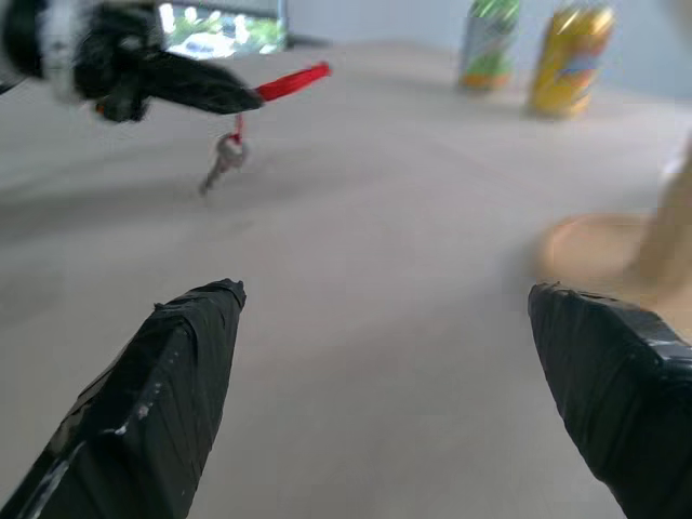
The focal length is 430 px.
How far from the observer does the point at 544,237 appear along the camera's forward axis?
24.7 cm

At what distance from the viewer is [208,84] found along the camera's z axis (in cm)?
25.9

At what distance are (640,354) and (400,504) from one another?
3.19 inches

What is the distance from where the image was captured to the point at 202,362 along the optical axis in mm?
75

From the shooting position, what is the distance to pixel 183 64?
25.3 cm

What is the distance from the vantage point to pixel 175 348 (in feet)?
0.219

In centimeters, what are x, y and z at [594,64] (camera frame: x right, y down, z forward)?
(26.5, -20.4, 43.8)

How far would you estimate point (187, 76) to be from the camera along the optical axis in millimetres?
254

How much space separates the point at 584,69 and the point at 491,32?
120 mm

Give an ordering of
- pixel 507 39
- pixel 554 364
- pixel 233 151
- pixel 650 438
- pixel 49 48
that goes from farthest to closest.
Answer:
1. pixel 507 39
2. pixel 233 151
3. pixel 49 48
4. pixel 554 364
5. pixel 650 438

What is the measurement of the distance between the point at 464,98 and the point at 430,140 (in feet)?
0.557

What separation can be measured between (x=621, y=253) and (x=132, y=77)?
0.986 feet

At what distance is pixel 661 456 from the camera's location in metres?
0.060

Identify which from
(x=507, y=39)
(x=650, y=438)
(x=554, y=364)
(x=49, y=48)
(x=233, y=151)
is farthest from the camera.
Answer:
(x=507, y=39)

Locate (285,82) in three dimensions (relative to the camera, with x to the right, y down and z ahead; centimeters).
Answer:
(-3.4, -11.4, 27.1)

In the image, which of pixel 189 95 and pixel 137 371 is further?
pixel 189 95

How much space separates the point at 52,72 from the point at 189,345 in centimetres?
23.7

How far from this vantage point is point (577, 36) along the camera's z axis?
1.351 ft

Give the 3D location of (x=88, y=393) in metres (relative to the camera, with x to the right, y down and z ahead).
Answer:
(-0.036, 0.019, 0.061)

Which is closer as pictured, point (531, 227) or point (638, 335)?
point (638, 335)

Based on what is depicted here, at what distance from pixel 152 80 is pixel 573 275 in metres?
0.262

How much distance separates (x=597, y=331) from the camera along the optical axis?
0.074 meters

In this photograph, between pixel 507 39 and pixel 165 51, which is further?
pixel 507 39
